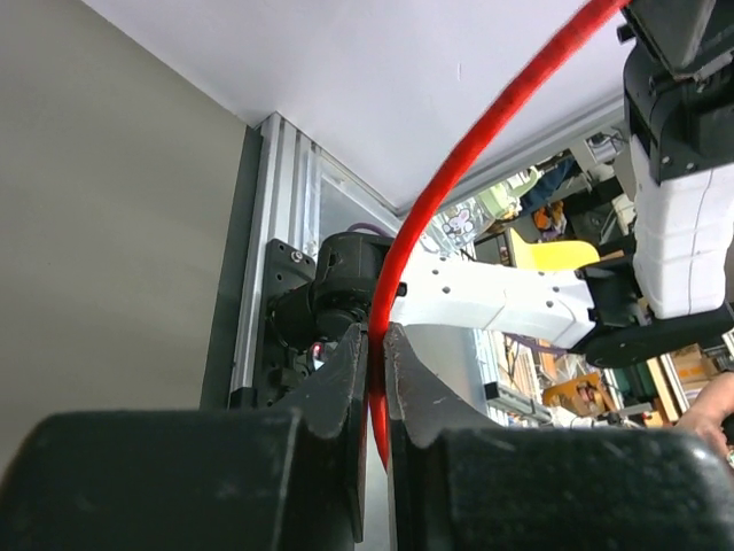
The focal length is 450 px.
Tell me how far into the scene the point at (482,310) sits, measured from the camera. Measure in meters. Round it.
0.41 m

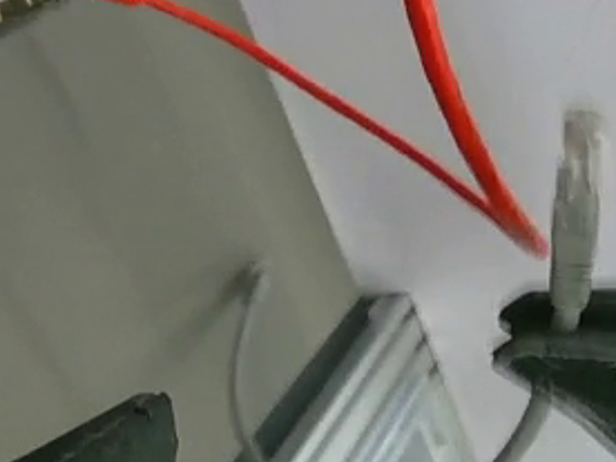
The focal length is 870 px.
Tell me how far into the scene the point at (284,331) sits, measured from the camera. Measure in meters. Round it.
0.59 m

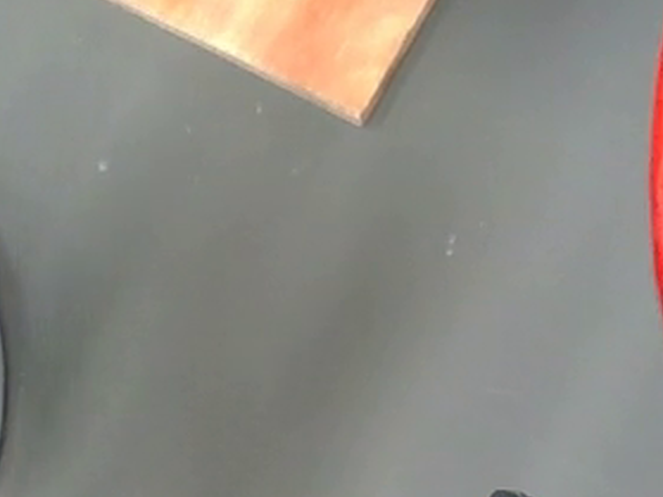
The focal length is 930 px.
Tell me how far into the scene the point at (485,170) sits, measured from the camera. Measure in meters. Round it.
0.44 m

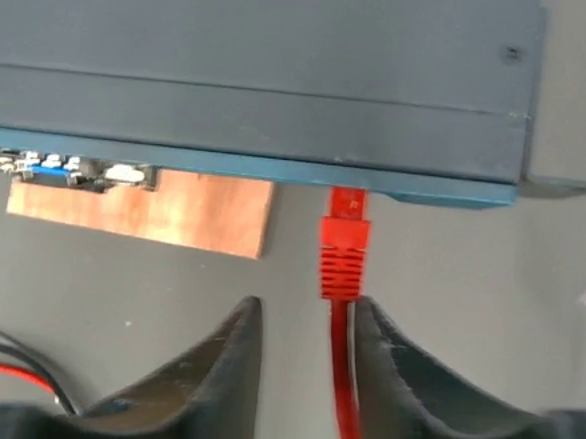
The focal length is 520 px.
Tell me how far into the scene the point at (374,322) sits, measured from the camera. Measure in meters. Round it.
0.12 m

